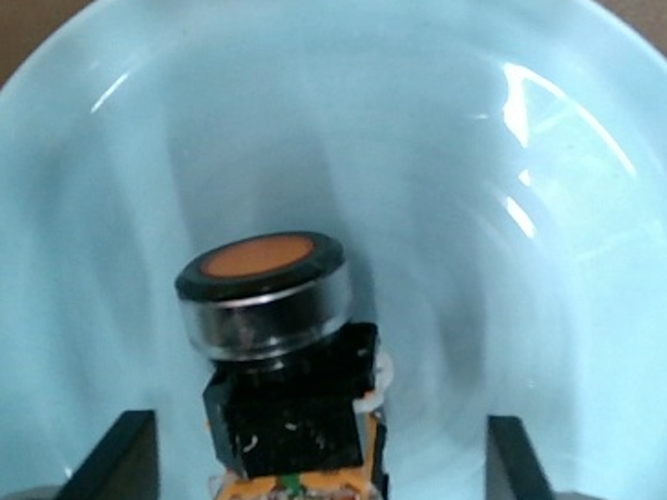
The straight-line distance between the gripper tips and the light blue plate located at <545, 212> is 73 mm.
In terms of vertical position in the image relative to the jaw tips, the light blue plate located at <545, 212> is further up.
